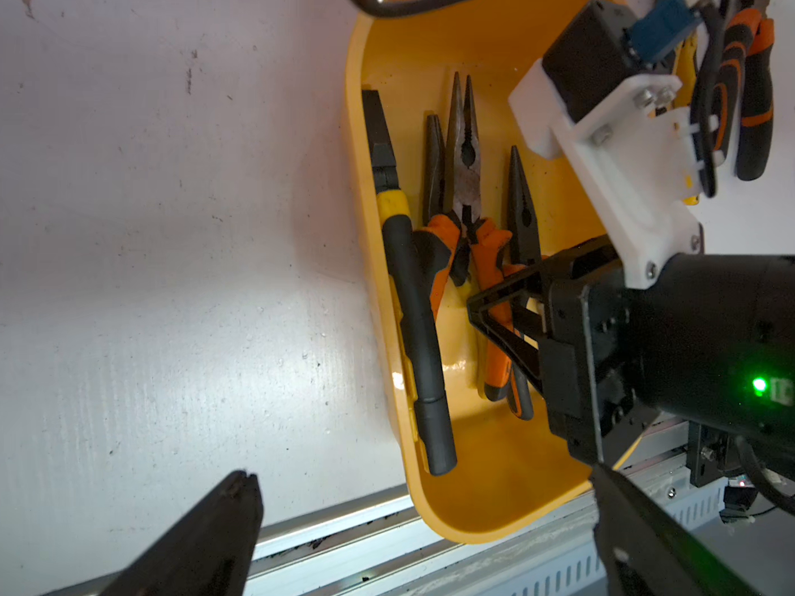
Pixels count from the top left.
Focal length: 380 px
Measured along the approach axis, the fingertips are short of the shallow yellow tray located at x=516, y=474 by 8.7 centimetres.
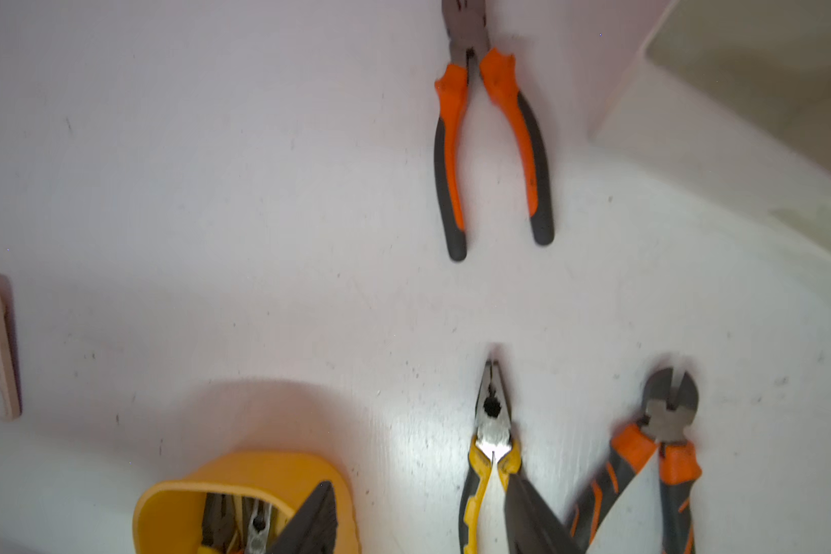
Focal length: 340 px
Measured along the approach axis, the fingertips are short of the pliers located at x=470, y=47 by 17.8 centimetres.
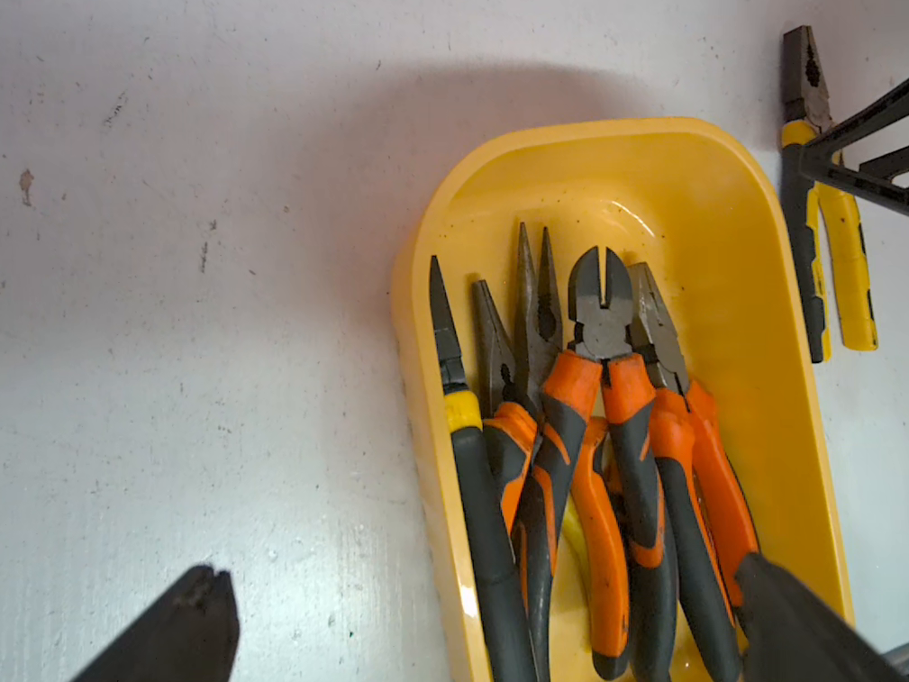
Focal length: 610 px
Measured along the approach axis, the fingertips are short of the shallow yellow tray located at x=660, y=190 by 19.8 centimetres.
